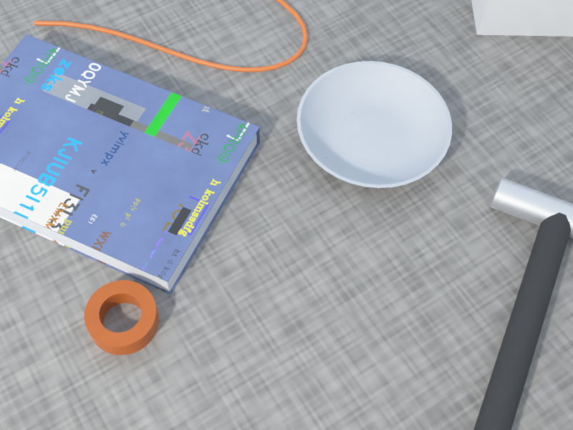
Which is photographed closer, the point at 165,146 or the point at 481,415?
the point at 481,415

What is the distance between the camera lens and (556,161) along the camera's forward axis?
2.291ft

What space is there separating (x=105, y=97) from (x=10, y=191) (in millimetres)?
118

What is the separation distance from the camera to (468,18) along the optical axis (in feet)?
2.56

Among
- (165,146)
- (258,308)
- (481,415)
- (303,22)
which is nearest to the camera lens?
(481,415)

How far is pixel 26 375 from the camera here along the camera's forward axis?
591 millimetres

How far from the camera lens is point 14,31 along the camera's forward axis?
2.481ft

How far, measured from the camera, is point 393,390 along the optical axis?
1.944ft

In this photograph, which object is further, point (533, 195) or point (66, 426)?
point (533, 195)

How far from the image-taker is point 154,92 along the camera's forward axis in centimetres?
69.3

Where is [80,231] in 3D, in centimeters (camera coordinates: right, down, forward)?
(-16.3, 1.3, 62.3)

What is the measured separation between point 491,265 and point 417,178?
0.309 ft

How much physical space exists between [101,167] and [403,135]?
0.27 meters

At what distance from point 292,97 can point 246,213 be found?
13.0 centimetres

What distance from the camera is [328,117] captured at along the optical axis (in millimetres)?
708

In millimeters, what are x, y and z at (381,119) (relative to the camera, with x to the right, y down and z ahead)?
(86, -87, 711)

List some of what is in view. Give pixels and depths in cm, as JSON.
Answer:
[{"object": "book", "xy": [113, 162], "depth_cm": 65.6}]

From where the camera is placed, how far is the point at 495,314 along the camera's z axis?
0.62m
